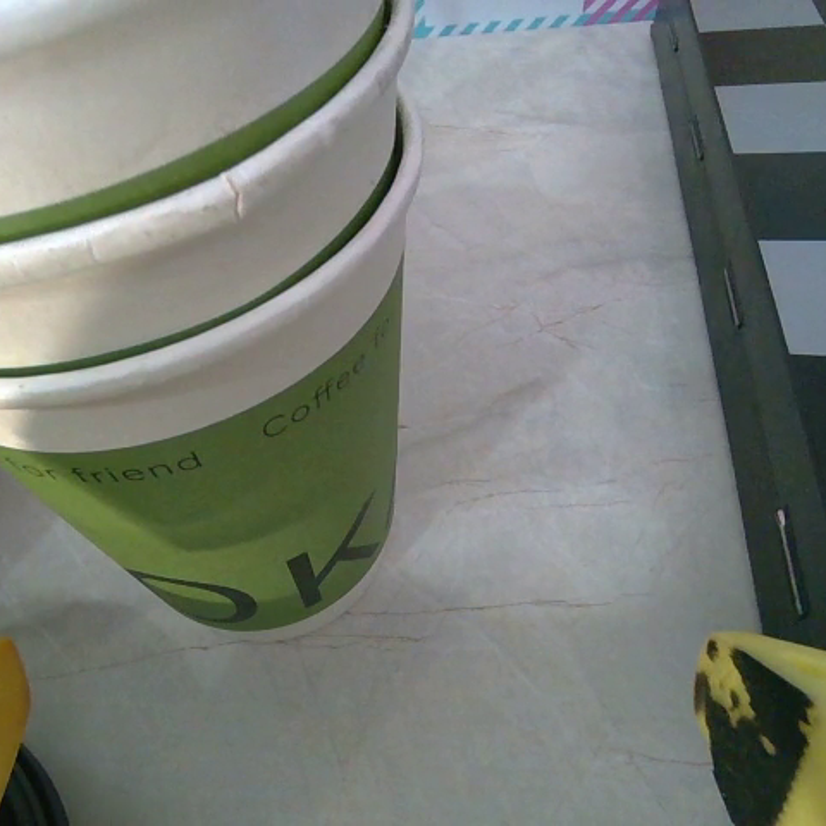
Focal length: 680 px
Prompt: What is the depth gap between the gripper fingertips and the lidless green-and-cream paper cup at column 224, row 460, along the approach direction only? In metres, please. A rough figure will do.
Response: 0.01

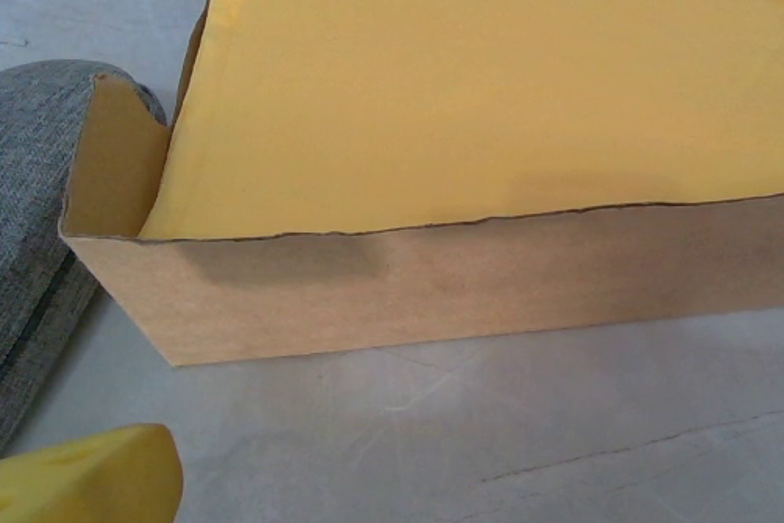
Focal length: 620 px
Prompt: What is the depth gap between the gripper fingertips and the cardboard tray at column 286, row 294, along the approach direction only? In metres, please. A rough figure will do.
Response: 0.05

